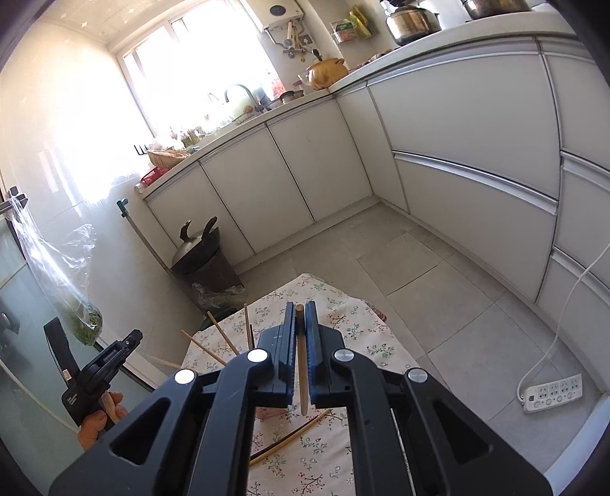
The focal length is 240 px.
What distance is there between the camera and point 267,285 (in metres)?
1.26

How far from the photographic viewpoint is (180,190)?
3.714 feet

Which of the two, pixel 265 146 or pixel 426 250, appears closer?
pixel 426 250

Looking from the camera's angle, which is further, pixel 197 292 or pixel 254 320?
pixel 197 292

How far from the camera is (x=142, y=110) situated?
1340 millimetres

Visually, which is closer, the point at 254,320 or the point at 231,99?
the point at 254,320

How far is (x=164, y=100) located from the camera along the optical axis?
4.458 ft

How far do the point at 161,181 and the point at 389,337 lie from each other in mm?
1264

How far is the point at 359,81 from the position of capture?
751 millimetres

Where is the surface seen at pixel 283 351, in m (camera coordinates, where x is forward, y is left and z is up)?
(0.082, 0.006, -0.037)

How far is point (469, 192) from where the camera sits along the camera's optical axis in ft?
1.80

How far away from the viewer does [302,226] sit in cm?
138.0

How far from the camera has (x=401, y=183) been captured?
953 millimetres

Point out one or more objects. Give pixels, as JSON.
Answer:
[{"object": "power strip", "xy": [553, 392]}]

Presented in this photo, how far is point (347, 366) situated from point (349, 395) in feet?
0.03

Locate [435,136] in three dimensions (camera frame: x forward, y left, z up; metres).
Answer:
(0.563, -0.407, 0.350)

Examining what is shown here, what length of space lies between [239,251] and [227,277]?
22.5cm

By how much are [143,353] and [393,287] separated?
38.57 inches
